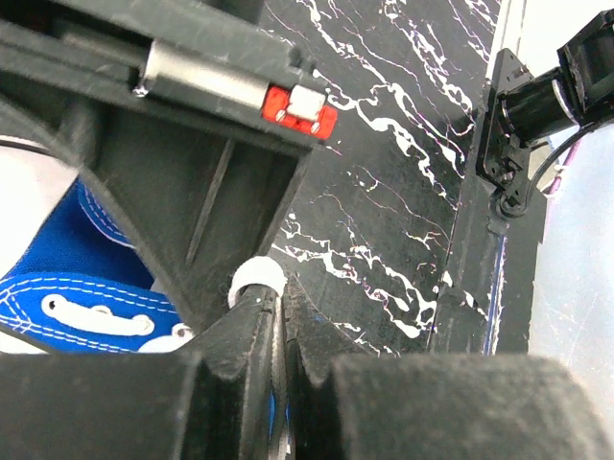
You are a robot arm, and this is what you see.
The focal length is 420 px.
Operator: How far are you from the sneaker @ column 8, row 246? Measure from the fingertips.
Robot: Around 10.3 cm.
